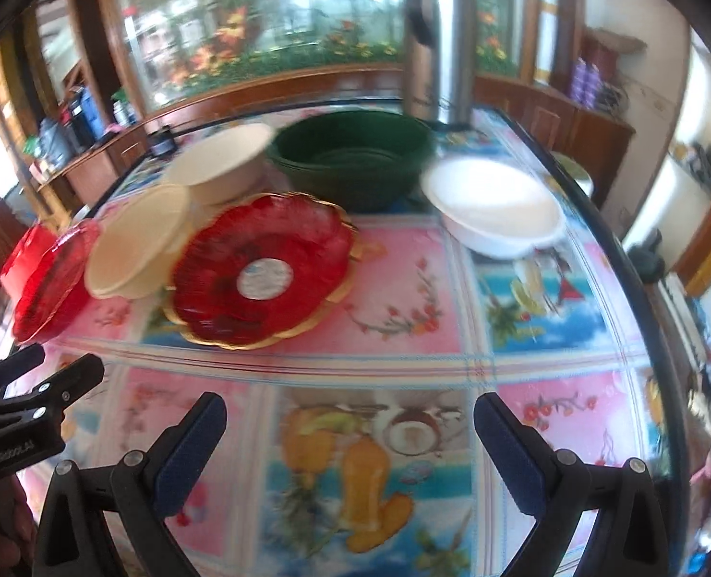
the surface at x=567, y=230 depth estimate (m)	0.278
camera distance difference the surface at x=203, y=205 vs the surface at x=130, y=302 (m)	0.074
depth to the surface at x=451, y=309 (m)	0.225
